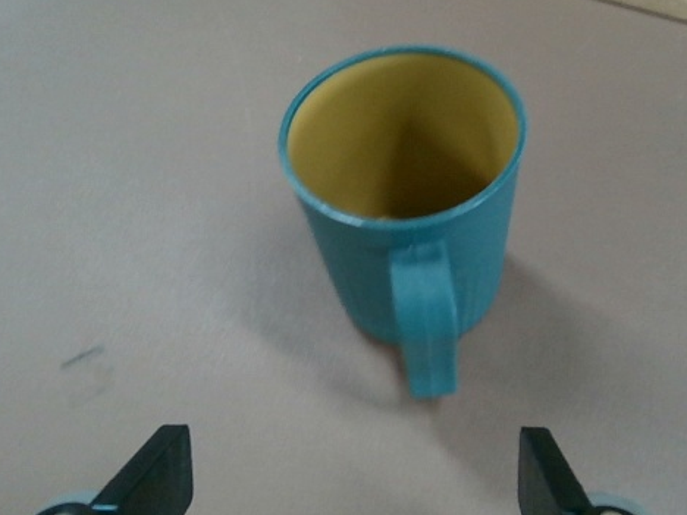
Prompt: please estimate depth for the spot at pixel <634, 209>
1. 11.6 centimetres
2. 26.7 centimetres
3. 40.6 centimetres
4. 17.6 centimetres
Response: 2. 26.7 centimetres

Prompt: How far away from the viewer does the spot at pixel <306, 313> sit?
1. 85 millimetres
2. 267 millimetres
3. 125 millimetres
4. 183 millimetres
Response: 2. 267 millimetres

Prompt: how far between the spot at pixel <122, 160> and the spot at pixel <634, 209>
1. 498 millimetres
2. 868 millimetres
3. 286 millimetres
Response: 3. 286 millimetres

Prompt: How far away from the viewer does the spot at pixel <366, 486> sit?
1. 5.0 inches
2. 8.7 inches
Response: 2. 8.7 inches

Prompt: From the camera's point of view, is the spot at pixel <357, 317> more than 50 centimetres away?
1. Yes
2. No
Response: 2. No

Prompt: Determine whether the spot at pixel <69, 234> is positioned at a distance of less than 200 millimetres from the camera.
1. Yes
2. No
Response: 2. No

